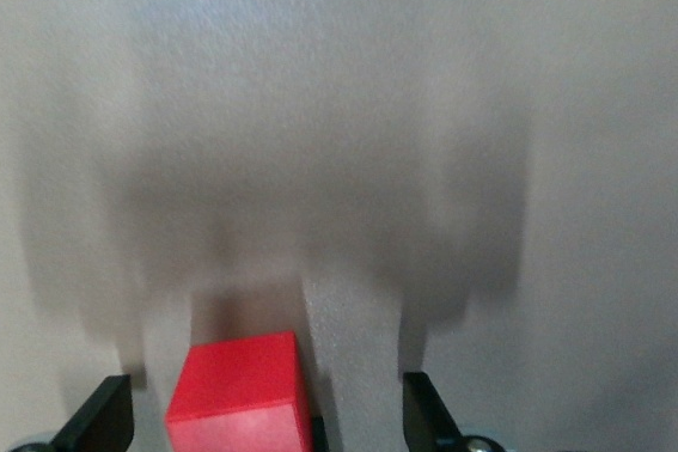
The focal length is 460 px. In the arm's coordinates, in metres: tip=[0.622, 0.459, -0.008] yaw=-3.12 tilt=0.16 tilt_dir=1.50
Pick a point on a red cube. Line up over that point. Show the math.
Red cube: at (239, 416)
Going straight down, the gripper lands at: (267, 381)
Offset right in the image ~ -0.004 m
Offset up in the image ~ 0.020 m (measured in the arm's xy plane; from this camera angle, the point appears below the landing spot)
Image right, in the arm's axes = (cos(yaw), sin(yaw)) = (cos(-3.12), sin(-3.12)) = (-1.000, -0.022)
Image up, in the arm's axes = (-sin(yaw), cos(yaw)) = (0.022, -1.000)
Move = offset right * image right + offset up * image up = -0.004 * (-1.000, -0.022) + 0.020 * (0.022, -1.000) = (0.004, -0.020) m
Goal = tip + move = (0.622, 0.459) + (0.004, -0.020) = (0.626, 0.439) m
Distance to move = sqrt(0.004**2 + (-0.020)**2) = 0.02040 m
Lined up before the move (within 0.02 m)? 0.02040 >= 0.02, so no
